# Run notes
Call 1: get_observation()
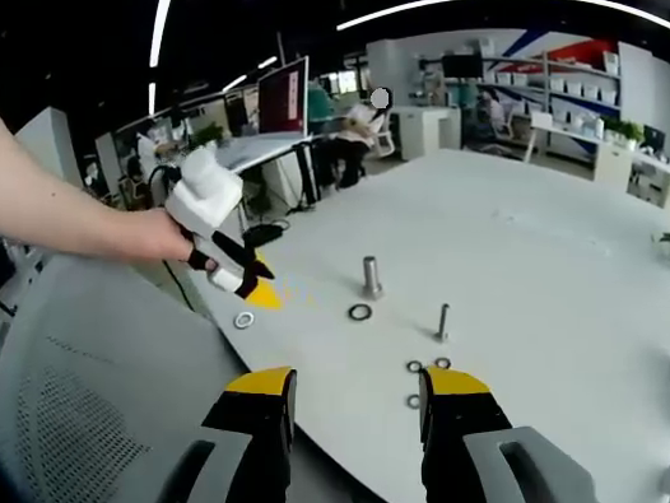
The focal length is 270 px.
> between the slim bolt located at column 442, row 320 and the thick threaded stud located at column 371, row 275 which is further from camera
The thick threaded stud
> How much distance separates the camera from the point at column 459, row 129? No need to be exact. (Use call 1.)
3311mm
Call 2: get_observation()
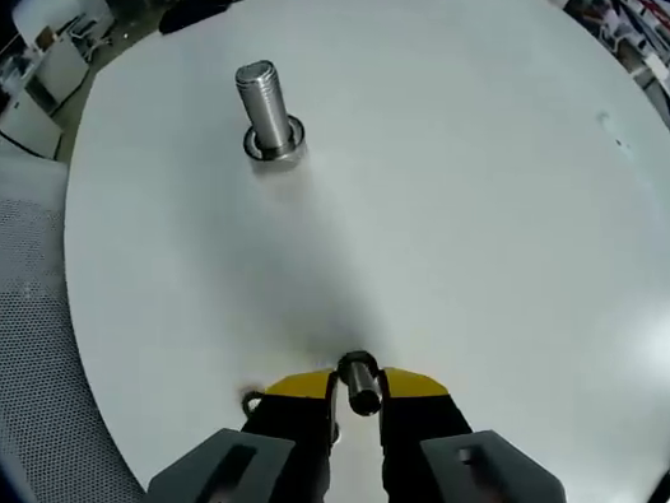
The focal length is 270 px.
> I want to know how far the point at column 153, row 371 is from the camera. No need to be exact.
122mm
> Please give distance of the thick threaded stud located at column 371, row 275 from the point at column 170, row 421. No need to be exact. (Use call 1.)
347mm
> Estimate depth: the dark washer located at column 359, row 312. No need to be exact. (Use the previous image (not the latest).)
377mm
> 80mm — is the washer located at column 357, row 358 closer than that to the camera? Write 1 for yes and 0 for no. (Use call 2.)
0
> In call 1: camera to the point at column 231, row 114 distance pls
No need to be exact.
4490mm
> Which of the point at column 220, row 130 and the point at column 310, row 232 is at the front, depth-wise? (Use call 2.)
The point at column 310, row 232
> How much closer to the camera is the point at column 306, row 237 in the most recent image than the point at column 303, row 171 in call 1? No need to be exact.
776mm
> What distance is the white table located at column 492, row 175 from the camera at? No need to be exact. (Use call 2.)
149mm
